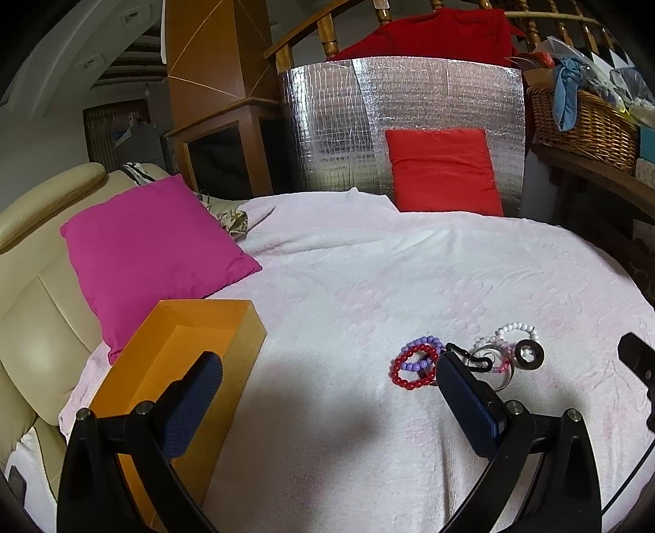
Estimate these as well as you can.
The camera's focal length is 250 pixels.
the magenta pillow @ (151,258) to point (328,144) dist	823 mm.
point (325,226) minus point (393,281) depth	202 mm.
camera-to-open orange box distance	312 mm.
point (146,413) or the white blanket @ (348,287) farther away	The white blanket @ (348,287).
